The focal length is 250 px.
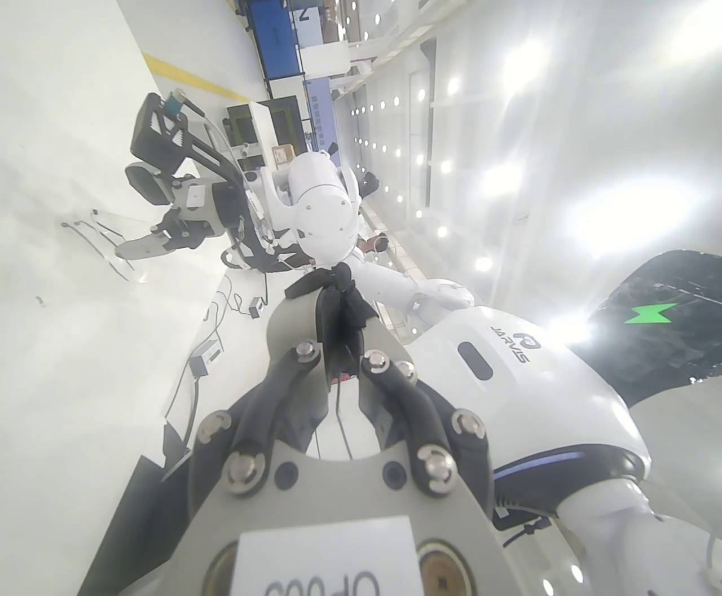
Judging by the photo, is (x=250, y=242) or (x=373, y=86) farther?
(x=373, y=86)

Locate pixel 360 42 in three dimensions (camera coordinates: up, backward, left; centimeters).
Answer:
(547.3, -544.1, -27.9)

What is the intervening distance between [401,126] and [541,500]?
7.481 m

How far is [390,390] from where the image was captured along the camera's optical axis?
80 millimetres

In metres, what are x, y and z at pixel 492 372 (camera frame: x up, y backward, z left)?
(-0.107, -0.351, -0.202)

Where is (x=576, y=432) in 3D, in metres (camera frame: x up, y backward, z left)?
(-0.160, -0.295, -0.269)

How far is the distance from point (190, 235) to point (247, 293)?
2.371 metres

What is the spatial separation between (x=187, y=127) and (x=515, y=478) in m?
0.533

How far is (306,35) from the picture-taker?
199.34 inches

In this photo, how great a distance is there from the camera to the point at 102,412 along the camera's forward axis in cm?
29.8

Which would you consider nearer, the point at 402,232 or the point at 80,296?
the point at 80,296

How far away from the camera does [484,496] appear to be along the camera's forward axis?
0.061 m

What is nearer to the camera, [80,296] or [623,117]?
[80,296]

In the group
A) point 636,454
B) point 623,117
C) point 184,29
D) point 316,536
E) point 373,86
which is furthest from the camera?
point 373,86

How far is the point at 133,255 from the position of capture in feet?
0.964

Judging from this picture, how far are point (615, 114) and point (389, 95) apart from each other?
462.6 centimetres

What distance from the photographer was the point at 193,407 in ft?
4.645

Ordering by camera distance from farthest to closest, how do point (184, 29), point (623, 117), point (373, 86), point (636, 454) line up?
point (373, 86) > point (623, 117) > point (184, 29) > point (636, 454)

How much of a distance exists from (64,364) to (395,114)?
299.73 inches

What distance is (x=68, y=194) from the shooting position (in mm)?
313

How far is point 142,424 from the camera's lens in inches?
13.76

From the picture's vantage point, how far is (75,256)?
306mm

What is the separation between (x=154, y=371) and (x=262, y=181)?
13.03 inches
